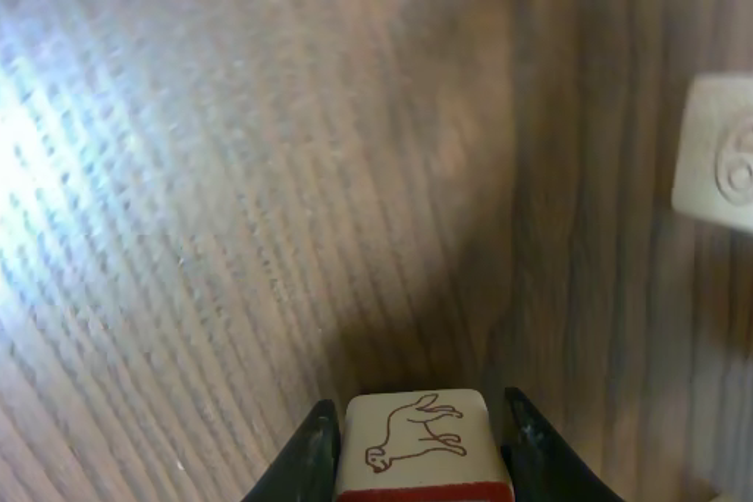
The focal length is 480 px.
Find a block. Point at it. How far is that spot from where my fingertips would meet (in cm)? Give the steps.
Where the fingertips would meet: at (406, 436), depth: about 9.5 cm
Block: at (423, 477), depth: about 7.4 cm
Ahead = object depth - fingertip depth = 7.4 - 9.5 = -2.1 cm
Right of the fingertips: about 0.3 cm
Down from the fingertips: about -0.1 cm
Straight-line distance = sqrt(ahead^2 + right^2 + down^2) = sqrt((-2.1)^2 + 0.3^2 + (-0.1)^2) = 2.1 cm
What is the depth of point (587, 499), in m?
0.057
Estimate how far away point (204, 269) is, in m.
0.086
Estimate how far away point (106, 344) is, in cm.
8.5
